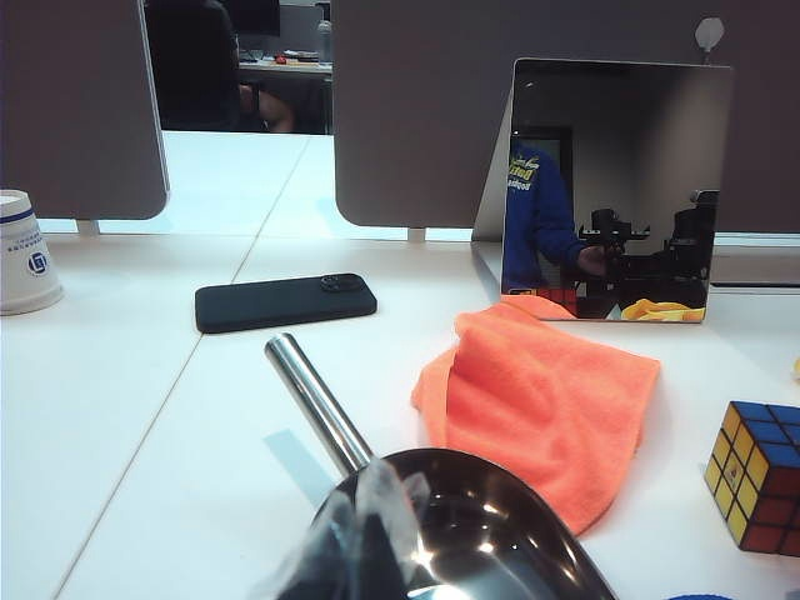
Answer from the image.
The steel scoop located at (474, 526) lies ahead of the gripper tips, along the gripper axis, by 114 mm.
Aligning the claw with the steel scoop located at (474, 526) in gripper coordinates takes 37 mm right and 138 mm down.
